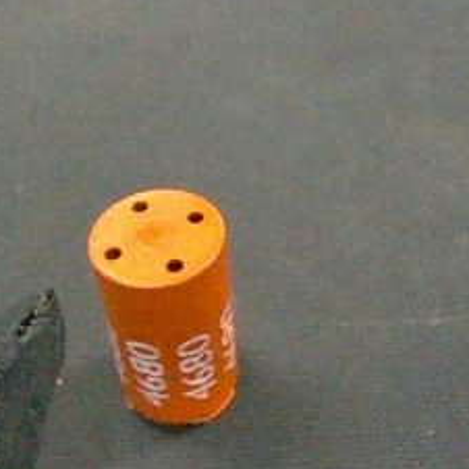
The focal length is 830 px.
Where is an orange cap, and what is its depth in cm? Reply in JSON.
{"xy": [167, 308], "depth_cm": 26.4}
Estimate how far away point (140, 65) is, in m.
0.507
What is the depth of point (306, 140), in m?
0.446
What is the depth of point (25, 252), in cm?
37.8
